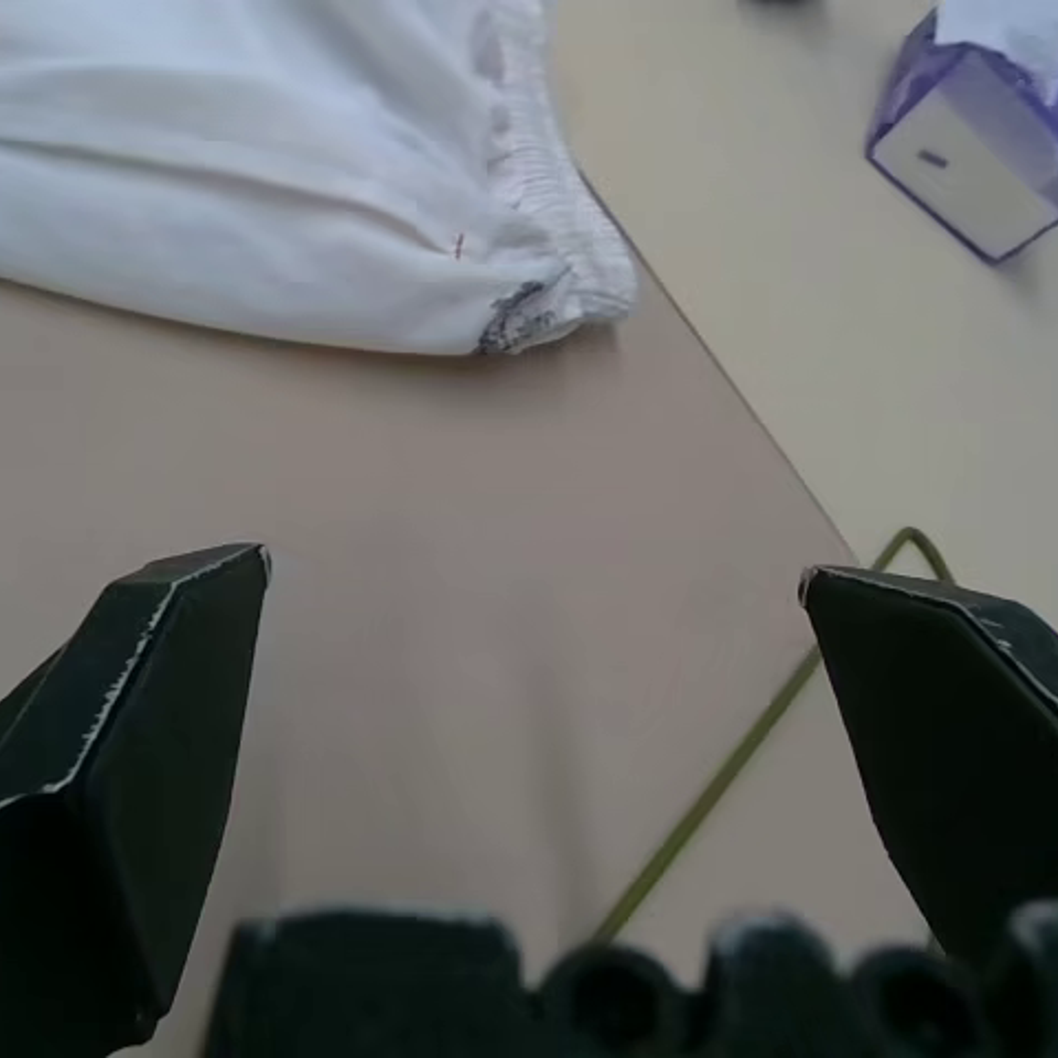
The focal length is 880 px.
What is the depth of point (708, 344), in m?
0.31
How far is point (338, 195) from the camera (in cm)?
23.9
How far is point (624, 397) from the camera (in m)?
0.28
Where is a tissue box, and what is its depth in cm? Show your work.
Position in the image: (999, 155)
Edge pixels: (976, 253), (999, 53)
Apparent span = sqrt((999 - 976)^2 + (253 - 53)^2) = 201 px
Real span ≈ 9.1 cm
Depth = focal length * real span / apparent span = 880 * 9.1 / 201 = 39.8 cm
